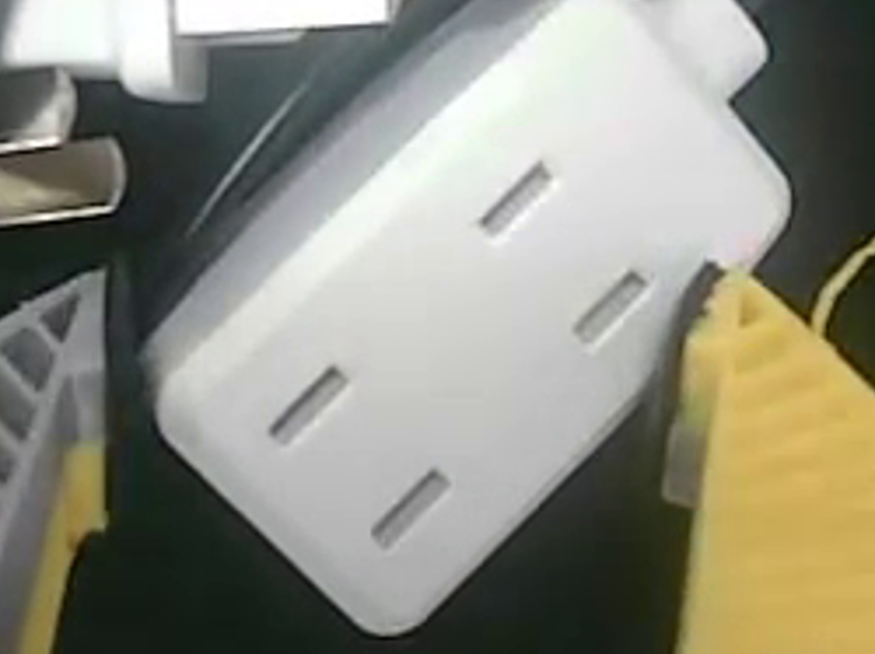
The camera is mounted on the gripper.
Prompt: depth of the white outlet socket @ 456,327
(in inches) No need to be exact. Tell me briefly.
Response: Seen from the camera, the white outlet socket @ 456,327 lies at a depth of 5 in.

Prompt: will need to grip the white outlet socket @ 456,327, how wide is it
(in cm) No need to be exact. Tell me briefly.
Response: The real-world width of the white outlet socket @ 456,327 is close to 3 cm.

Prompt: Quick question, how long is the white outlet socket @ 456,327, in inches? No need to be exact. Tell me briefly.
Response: The length of the white outlet socket @ 456,327 is about 2 in.

